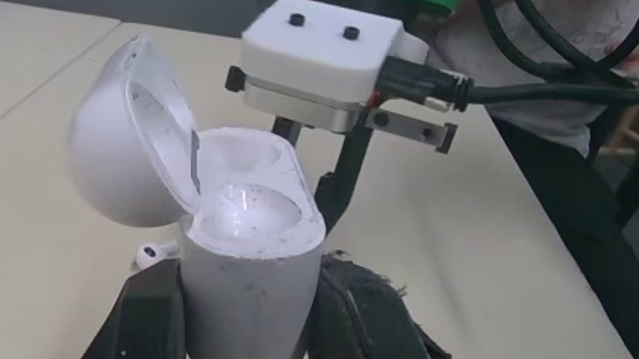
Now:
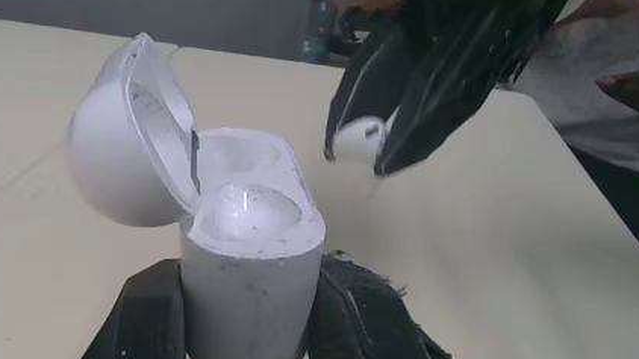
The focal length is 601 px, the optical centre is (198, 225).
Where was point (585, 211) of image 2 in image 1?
[502, 192]
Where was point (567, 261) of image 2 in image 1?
[480, 241]
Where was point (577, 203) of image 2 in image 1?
[496, 184]
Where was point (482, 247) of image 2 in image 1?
[401, 229]
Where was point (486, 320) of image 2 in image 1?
hidden
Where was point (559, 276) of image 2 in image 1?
[471, 256]
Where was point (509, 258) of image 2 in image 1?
[426, 239]
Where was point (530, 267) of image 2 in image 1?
[445, 248]
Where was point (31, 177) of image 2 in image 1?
out of view
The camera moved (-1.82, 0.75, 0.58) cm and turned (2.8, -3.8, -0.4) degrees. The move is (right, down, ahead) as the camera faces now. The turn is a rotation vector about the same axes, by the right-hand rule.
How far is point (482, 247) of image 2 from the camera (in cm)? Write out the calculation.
Same point in image 1: (401, 229)
Lens distortion: small
With the camera's turn undone = (401, 229) rotated by (-2.8, 3.8, 0.4) degrees = (447, 260)
Disparity in x = 447 - 482 = -35 px
Pixels from centre = 447 - 198 = 249 px
Depth = (focal length × move right - pixels from centre × move ahead) / disparity = (601 × (-1.82) - 249 × 0.58) / (-35) = (-1093.82 - 144.42) / (-35) = -1238.24 / (-35) = 35.4 cm
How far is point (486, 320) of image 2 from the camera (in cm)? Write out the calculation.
Same point in image 1: hidden, so can't triangulate
Depth ≈ 28.6 cm
